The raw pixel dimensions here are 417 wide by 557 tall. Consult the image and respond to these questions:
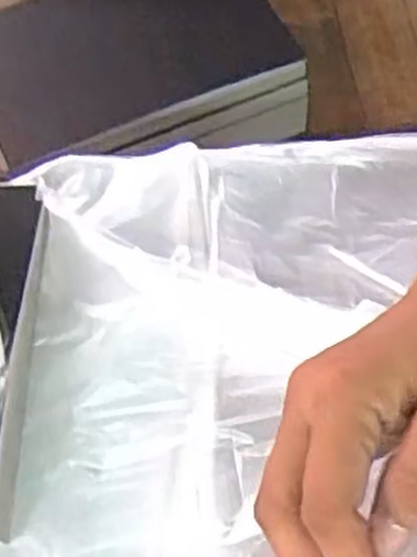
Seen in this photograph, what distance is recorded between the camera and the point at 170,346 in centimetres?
57.7

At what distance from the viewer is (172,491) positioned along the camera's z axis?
549 mm

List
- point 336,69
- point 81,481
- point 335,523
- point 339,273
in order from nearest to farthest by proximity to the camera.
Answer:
1. point 335,523
2. point 81,481
3. point 339,273
4. point 336,69

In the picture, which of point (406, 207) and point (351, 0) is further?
point (351, 0)

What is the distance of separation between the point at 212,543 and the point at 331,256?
22.5 centimetres

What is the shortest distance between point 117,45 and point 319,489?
2.764 ft

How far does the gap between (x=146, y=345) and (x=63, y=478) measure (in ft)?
0.328

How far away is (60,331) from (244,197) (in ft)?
0.553

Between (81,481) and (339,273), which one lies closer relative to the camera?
(81,481)

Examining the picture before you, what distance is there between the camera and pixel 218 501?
53.9 centimetres

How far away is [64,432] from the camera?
57.3cm

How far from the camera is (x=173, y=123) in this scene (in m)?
1.016

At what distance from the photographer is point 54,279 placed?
24.85 inches

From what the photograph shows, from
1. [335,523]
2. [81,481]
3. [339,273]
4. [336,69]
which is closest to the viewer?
[335,523]

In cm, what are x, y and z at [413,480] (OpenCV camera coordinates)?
(6.7, 6.7, 26.9)

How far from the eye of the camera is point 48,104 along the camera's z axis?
1008mm

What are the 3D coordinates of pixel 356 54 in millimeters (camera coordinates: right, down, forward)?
(213, -323, 1183)

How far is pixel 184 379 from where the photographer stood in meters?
0.574

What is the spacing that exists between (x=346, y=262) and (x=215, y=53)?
49.9 centimetres

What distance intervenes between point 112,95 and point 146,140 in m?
0.065

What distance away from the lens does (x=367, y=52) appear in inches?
46.24

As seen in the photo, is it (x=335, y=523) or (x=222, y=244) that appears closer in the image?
(x=335, y=523)

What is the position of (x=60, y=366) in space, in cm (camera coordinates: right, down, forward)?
(-10.0, 6.1, 59.9)
